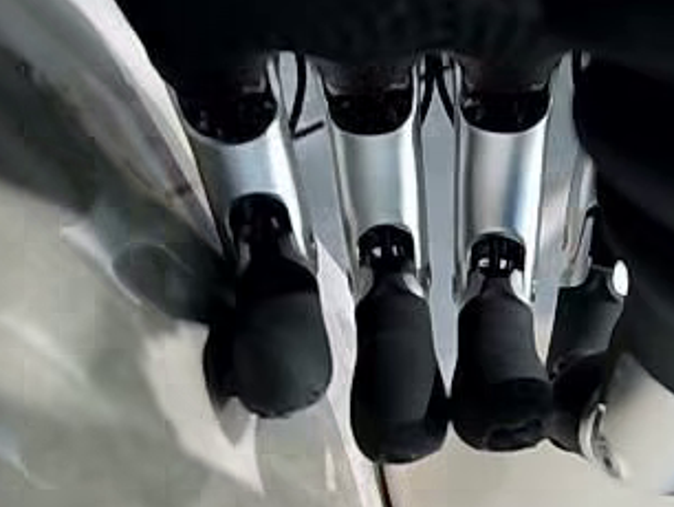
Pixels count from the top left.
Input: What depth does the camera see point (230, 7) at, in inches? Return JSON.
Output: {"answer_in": 3.2}
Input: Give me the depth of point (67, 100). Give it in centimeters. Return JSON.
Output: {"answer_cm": 11.6}
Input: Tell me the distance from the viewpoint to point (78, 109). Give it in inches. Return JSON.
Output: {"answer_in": 4.6}
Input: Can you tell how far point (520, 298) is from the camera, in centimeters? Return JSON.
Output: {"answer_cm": 13.7}
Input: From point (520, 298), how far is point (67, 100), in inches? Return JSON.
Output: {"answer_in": 3.3}
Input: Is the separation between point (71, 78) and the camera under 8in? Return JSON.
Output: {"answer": true}
